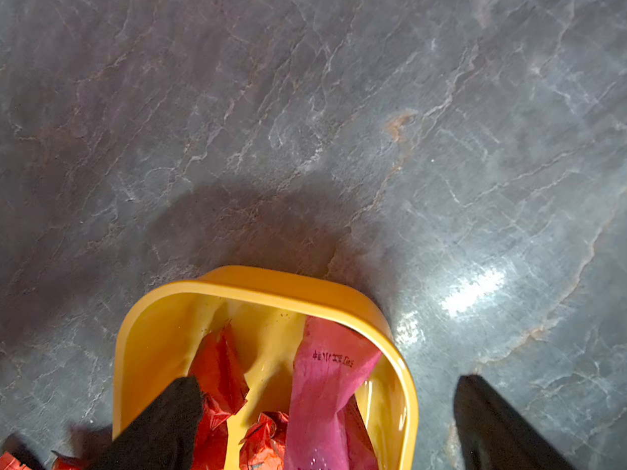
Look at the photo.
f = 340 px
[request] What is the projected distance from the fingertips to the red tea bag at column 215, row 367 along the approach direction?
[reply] That'd be 3.4 in.
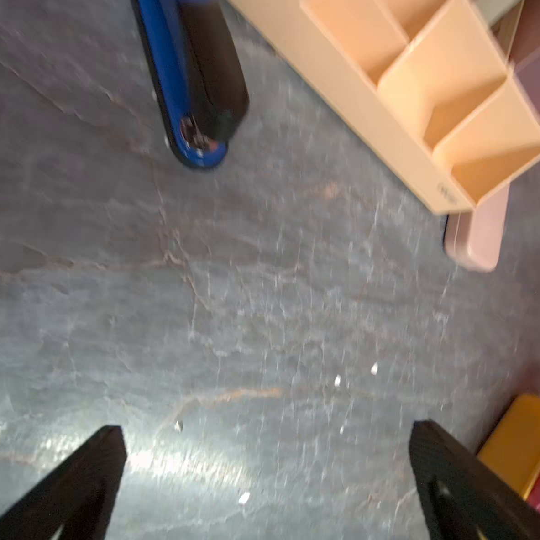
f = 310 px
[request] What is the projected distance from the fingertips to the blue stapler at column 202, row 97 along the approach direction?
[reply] That'd be 4.8 in.
